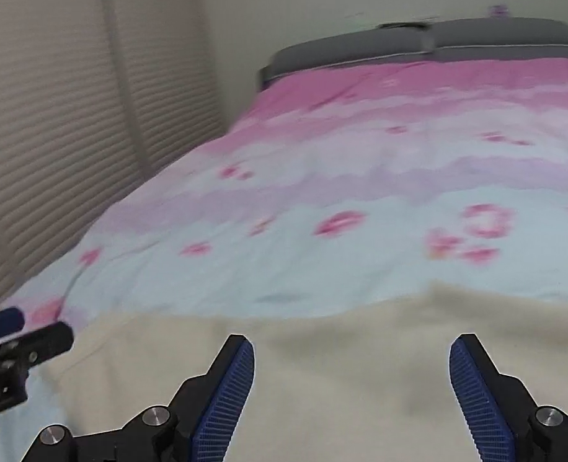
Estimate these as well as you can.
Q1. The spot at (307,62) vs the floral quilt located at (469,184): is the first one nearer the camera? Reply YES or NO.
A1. NO

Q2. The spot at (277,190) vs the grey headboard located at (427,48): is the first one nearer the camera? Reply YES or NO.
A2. YES

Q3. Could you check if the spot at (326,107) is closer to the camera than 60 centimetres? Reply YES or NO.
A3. NO

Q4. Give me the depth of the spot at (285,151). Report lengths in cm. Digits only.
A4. 93.4

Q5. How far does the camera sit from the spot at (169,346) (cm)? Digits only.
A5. 37.4

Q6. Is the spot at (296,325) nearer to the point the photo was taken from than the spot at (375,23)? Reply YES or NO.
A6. YES

